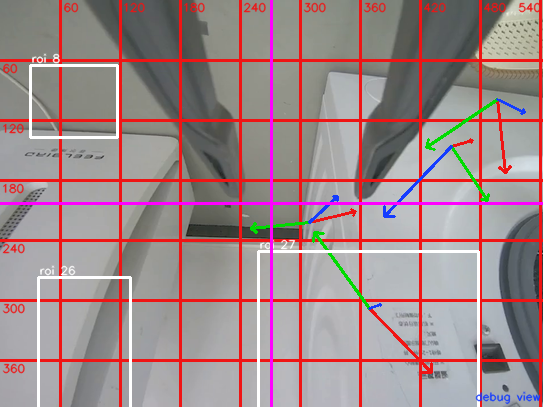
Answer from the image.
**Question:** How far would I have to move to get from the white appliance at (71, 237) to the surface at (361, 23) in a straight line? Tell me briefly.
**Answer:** It's about 55.8 cm.

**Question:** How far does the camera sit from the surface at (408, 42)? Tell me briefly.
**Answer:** About 6.0 cm.

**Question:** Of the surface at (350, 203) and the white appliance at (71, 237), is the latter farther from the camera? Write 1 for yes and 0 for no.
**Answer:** 1

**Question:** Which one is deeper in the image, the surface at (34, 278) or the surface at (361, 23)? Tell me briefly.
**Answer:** The surface at (361, 23) is further away.

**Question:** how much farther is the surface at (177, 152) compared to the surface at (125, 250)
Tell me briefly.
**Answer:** It's 15.1 cm deeper.

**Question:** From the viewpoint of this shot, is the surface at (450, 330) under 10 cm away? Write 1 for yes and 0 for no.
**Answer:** 0

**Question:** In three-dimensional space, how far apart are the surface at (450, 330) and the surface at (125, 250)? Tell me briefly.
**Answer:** Best guess: 45.6 cm.

